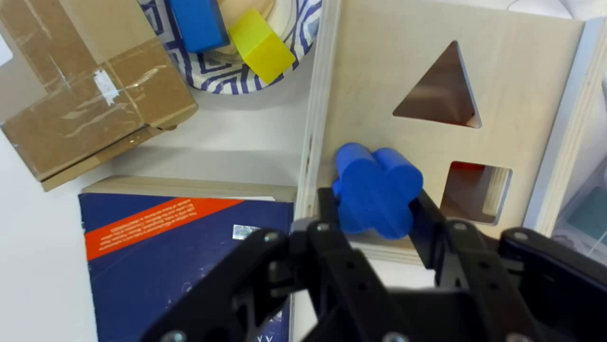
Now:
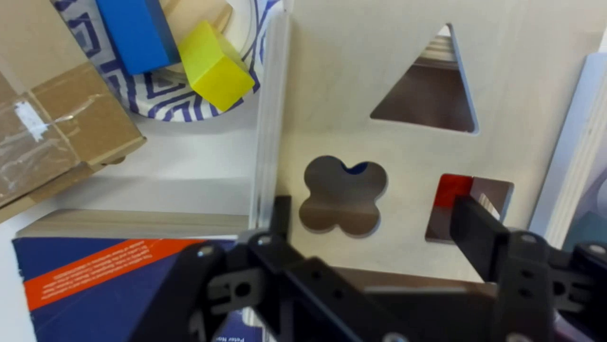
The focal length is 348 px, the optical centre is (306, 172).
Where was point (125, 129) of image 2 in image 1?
[183, 97]
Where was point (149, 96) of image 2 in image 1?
[202, 71]
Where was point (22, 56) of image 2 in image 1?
[103, 32]
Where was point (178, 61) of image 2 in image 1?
[227, 42]
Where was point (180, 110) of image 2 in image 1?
[229, 84]
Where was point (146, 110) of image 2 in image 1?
[200, 83]
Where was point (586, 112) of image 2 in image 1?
[584, 69]
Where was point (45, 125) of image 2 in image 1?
[117, 91]
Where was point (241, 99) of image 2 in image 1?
[281, 75]
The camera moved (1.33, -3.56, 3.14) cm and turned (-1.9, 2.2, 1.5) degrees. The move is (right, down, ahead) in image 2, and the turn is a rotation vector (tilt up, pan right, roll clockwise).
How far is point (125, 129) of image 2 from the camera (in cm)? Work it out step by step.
Same point in image 1: (183, 97)
Lens distortion: small
Corrected for the turn = (183, 97) rotated by (1.9, -2.2, -1.5) degrees = (165, 87)
Shift in y = 87 - 129 = -42 px
Pixels from centre = 87 - 172 = -85 px
Depth = (focal length * move down - pixels from centre * move ahead) / shift = (348 * (-3.56) - (-85) * 3.14) / (-42) = (-1238.88 - (-266.9)) / (-42) = -971.98 / (-42) = 23.1 cm
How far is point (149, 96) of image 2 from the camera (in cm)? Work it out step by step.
Same point in image 1: (202, 71)
Lens distortion: small
Corrected for the turn = (202, 71) rotated by (1.9, -2.2, -1.5) degrees = (183, 60)
Shift in y = 60 - 96 = -36 px
Pixels from centre = 60 - 172 = -112 px
Depth = (focal length * move down - pixels from centre * move ahead) / shift = (348 * (-3.56) - (-112) * 3.14) / (-36) = (-1238.88 - (-351.68)) / (-36) = -887.2 / (-36) = 24.6 cm
